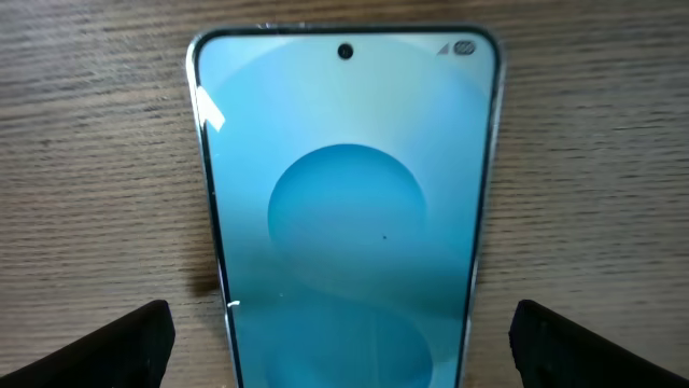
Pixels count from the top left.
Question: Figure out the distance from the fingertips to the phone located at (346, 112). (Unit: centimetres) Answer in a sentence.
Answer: Measured at the fingertips, my distance to the phone located at (346, 112) is 5.5 centimetres.

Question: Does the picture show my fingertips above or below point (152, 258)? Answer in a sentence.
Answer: The fingertips appear below point (152, 258) in the picture.

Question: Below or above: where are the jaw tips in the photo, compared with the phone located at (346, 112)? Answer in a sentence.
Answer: The jaw tips appear below the phone located at (346, 112) in the photo.

